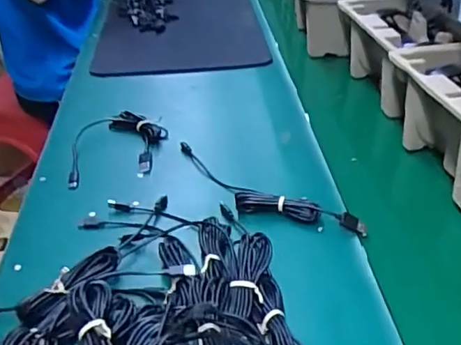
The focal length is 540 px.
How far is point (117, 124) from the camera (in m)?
0.667
